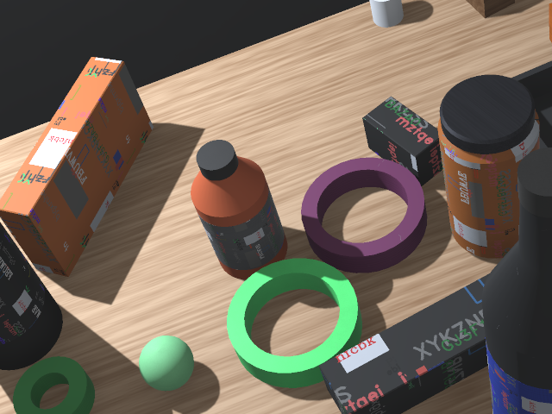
<question>Pixel x=202, y=371 from the box located at x=404, y=139, distance, in cm? Roughly is fine.</question>
<answer>around 25 centimetres</answer>
<question>Looking at this photo, what's the depth of the jar located at x=486, y=159, in cm? Roughly is fine.</question>
<answer>around 73 centimetres</answer>
<question>Which sits in front relative to the camera, pixel x=492, y=192 or the box located at x=404, y=139?</question>
<answer>pixel x=492, y=192</answer>
<question>What is the depth value of pixel x=550, y=99, in cm? Roughly is fine.</question>
<answer>around 91 centimetres</answer>
<question>pixel x=492, y=69 further from lens than pixel x=348, y=314</question>
<answer>yes</answer>
<question>Please determine whether pixel x=202, y=371 is closer to the camera than pixel x=159, y=123.</question>
<answer>yes</answer>
